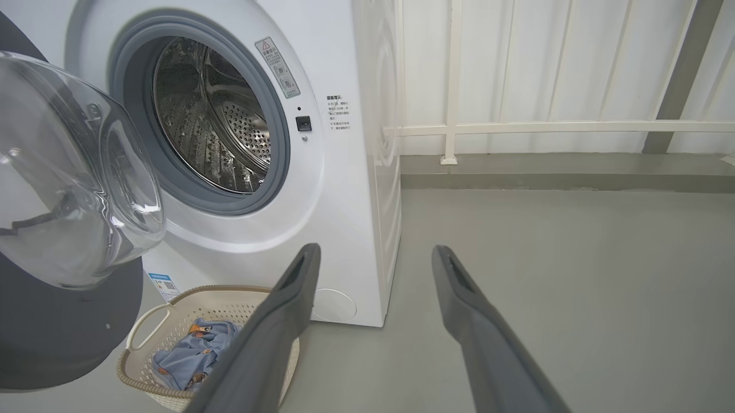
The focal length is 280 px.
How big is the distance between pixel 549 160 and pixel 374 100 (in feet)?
3.500

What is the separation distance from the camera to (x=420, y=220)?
3.283 feet

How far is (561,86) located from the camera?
3.532 ft

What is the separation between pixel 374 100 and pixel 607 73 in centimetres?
110.8

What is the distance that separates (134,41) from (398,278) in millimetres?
706

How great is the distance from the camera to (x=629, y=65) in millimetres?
992

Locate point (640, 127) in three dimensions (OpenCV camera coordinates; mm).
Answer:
(1080, -305, 1065)

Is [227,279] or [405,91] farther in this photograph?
[405,91]

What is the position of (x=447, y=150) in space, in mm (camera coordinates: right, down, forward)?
(350, -234, 1212)

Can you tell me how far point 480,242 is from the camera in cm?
85.5

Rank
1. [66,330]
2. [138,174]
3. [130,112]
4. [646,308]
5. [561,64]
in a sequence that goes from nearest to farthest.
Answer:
[66,330] → [138,174] → [130,112] → [646,308] → [561,64]

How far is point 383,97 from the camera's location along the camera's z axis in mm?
542

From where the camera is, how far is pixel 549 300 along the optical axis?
639 mm

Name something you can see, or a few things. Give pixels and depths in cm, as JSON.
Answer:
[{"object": "clothes", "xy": [193, 353], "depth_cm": 53.0}, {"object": "basket", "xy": [172, 322], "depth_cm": 56.6}]

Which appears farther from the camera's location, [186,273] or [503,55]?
[503,55]

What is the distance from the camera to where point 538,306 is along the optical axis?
63.0cm

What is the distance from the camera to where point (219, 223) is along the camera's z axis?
563mm

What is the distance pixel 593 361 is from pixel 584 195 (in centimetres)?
74.2
